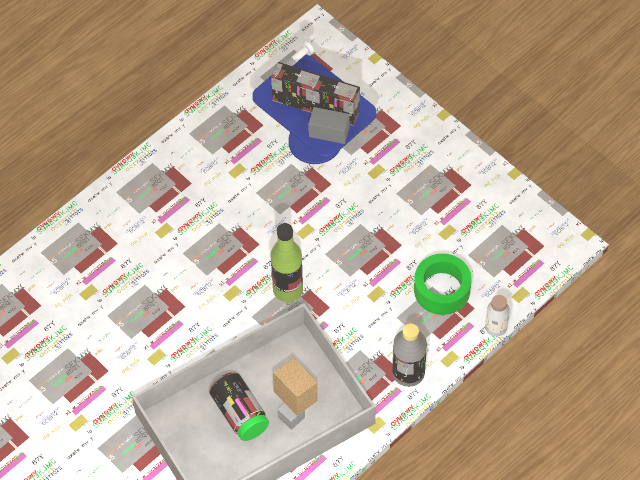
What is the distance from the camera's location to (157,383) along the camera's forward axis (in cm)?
401.4

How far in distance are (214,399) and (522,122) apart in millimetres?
1629

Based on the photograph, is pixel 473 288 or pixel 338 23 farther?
pixel 338 23

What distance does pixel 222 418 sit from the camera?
405.5 cm

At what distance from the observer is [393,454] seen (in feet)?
16.11

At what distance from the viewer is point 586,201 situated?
524.8 cm

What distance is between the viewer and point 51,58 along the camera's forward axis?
548.3 centimetres

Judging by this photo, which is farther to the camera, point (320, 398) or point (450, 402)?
point (450, 402)

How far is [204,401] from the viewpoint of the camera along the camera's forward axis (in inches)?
160.36

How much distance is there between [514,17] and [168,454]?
6.652 ft

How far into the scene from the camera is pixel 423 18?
217.81 inches

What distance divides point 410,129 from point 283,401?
69.2 centimetres

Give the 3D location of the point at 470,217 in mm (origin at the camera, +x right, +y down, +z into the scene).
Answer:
(303, -45, 4275)

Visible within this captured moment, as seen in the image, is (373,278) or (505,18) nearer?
(373,278)

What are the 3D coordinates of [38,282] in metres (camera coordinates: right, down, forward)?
(-0.559, 0.084, 4.212)

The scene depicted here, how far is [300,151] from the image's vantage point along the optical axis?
14.269 feet

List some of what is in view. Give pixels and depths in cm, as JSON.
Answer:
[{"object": "cube", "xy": [289, 416], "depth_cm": 401.5}, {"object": "box", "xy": [295, 386], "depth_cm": 396.6}]

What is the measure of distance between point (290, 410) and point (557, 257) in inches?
25.07
